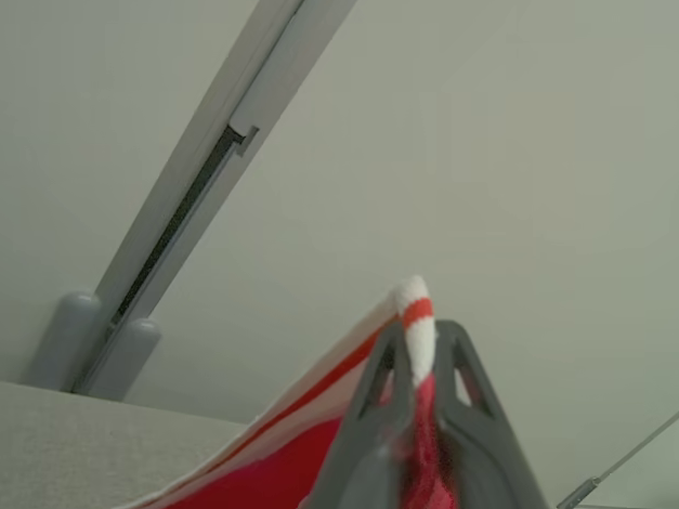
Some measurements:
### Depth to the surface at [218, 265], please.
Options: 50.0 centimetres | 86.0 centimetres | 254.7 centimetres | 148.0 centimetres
50.0 centimetres

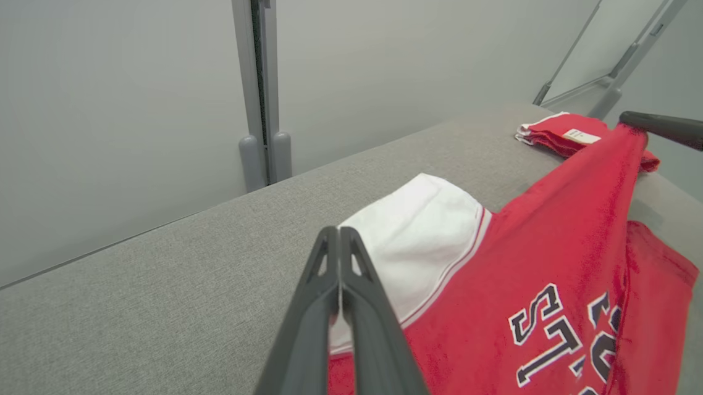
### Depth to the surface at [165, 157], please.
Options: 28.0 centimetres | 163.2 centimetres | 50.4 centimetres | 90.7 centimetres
50.4 centimetres

